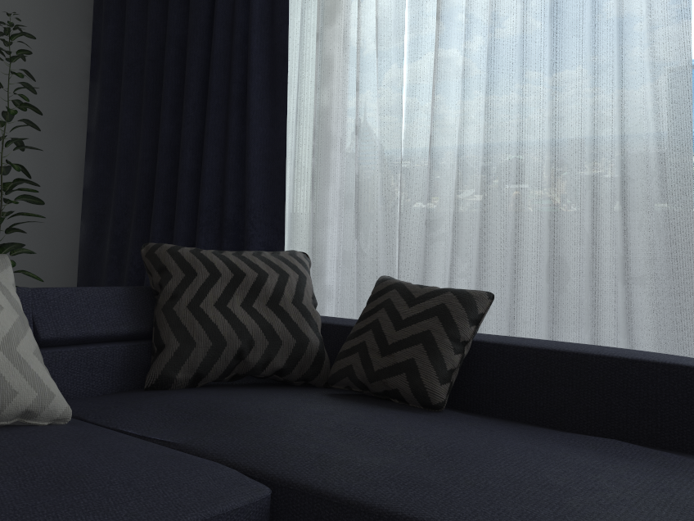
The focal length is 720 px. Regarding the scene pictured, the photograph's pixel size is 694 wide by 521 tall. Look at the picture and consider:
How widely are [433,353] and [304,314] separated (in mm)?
489

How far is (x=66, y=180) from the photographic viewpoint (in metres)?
4.18

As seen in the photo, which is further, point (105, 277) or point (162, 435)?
point (105, 277)

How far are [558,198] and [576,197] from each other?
0.07 metres

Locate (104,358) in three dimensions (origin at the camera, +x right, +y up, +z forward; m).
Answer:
(-0.70, -0.28, 2.08)

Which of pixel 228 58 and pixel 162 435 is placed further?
pixel 228 58

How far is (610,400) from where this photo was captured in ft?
6.16

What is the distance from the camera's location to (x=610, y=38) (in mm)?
2540

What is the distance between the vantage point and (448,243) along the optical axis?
2924mm

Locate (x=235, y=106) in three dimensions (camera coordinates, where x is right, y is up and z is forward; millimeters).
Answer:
(-552, 758, 3508)

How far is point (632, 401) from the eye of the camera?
6.06 ft

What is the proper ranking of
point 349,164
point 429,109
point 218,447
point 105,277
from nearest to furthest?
point 218,447
point 429,109
point 349,164
point 105,277

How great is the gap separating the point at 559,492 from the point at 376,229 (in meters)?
1.88

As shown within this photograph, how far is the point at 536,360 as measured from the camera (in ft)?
6.53

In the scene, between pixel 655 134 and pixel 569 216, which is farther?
pixel 569 216

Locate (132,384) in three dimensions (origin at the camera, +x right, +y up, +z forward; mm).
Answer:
(-636, -367, 2164)

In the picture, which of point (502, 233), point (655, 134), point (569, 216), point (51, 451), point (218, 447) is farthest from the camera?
point (502, 233)

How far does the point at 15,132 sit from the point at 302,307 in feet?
8.17

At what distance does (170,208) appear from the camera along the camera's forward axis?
382 cm

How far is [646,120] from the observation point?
247 cm

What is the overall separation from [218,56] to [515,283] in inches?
74.5

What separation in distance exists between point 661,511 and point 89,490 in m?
0.98

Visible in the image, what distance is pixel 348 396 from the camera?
213 centimetres
